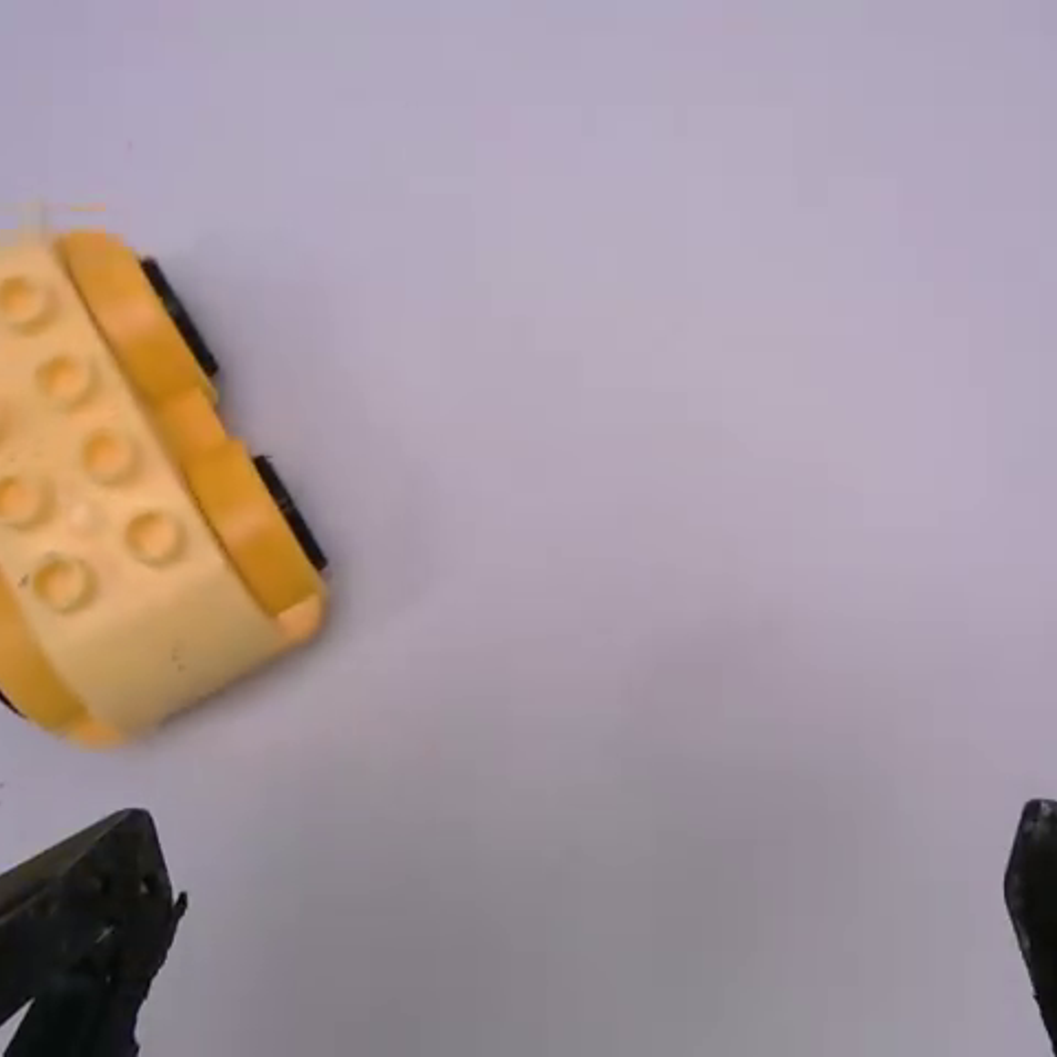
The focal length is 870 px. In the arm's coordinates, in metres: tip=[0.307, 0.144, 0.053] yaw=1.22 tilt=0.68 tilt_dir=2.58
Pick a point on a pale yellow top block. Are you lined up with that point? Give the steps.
Pale yellow top block: pixel (144, 615)
Going straight down, the gripper lands at: (516, 792)
Error right in the image ≈ -0.066 m
Error up in the image ≈ 0.033 m
Image right, in the arm's axes = (cos(yaw), sin(yaw)) = (cos(1.22), sin(1.22)) = (0.344, 0.939)
Image up, in the arm's axes = (-sin(yaw), cos(yaw)) = (-0.939, 0.344)
Move = error right × image right + error up × image up = -0.066 × (0.344, 0.939) + 0.033 × (-0.939, 0.344) = (-0.054, -0.051) m
Goal = tip + move = (0.307, 0.144) + (-0.054, -0.051) = (0.253, 0.093) m
Distance to move = √((-0.054)² + (-0.051)²) = 0.074 m
Lined up (within 0.02 m)? 0.074 ≥ 0.02, so no
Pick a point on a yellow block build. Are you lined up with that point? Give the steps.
Yellow block build: pixel (144, 567)
Going straight down, the gripper lands at: (516, 792)
Error right in the image ≈ -0.067 m
Error up in the image ≈ 0.040 m
Image right, in the arm's axes = (cos(yaw), sin(yaw)) = (cos(1.22), sin(1.22)) = (0.344, 0.939)
Image up, in the arm's axes = (-sin(yaw), cos(yaw)) = (-0.939, 0.344)
Move = error right × image right + error up × image up = -0.067 × (0.344, 0.939) + 0.040 × (-0.939, 0.344) = (-0.061, -0.049) m
Goal = tip + move = (0.307, 0.144) + (-0.061, -0.049) = (0.246, 0.095) m
Distance to move = √((-0.061)² + (-0.049)²) = 0.078 m
Lined up (within 0.02 m)? 0.078 ≥ 0.02, so no
